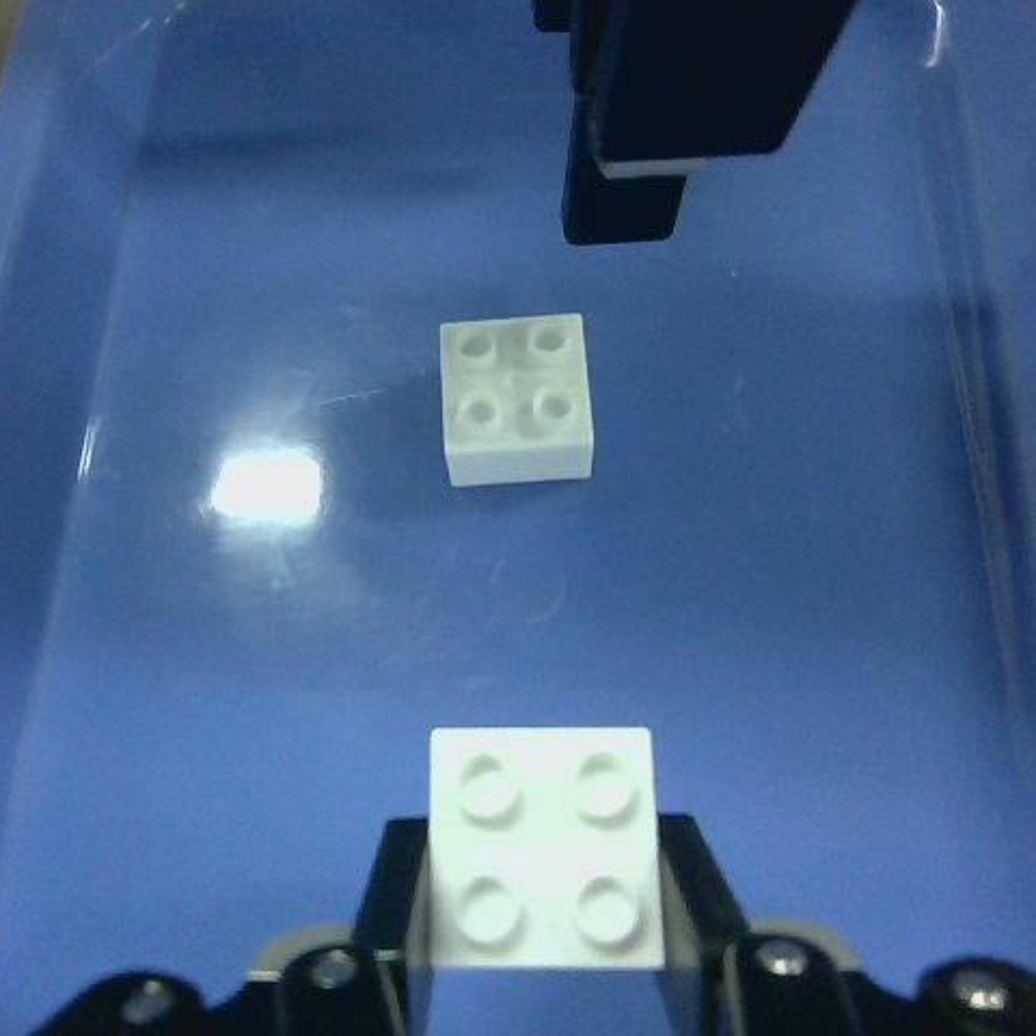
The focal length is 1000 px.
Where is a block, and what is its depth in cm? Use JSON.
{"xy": [540, 810], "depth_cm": 14.3}
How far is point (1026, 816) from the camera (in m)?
0.198
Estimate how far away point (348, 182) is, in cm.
26.2
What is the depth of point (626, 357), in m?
0.239
